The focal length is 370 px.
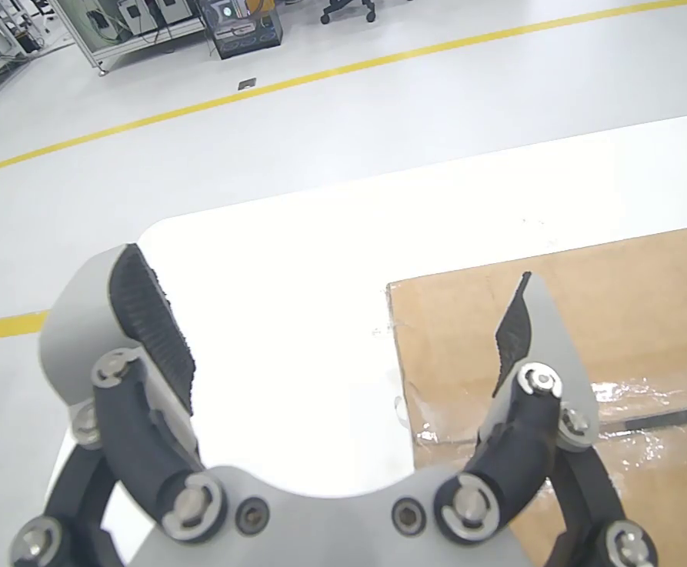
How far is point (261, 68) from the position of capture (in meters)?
2.259

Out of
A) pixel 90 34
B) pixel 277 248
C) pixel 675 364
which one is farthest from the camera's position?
pixel 90 34

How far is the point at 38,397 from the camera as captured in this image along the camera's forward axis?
1.210 meters

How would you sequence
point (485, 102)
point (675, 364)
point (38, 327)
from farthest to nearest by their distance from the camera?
1. point (485, 102)
2. point (38, 327)
3. point (675, 364)

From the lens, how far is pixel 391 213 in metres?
0.544

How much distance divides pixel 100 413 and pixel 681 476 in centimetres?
25.6

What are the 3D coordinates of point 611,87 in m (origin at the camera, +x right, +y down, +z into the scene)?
(1.189, -0.865, 1.532)

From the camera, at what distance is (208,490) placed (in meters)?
0.063

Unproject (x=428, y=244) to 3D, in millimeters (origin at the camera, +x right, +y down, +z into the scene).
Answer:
(115, -53, 500)

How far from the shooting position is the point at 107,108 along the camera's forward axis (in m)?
2.392

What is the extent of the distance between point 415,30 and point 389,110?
887mm

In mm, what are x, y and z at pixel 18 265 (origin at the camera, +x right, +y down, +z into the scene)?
(-1526, -78, 1628)

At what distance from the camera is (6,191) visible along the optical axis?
205.2 centimetres

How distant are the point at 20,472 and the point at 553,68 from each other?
104.75 inches

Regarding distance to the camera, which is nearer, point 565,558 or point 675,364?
point 565,558

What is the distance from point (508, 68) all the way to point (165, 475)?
2191 mm

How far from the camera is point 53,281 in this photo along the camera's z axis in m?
1.521

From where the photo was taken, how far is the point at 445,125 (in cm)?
159.3

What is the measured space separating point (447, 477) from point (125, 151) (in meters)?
2.460

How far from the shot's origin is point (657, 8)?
1841 mm

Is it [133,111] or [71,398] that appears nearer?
[71,398]

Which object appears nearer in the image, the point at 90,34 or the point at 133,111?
the point at 133,111

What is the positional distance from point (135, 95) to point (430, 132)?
214.5 centimetres
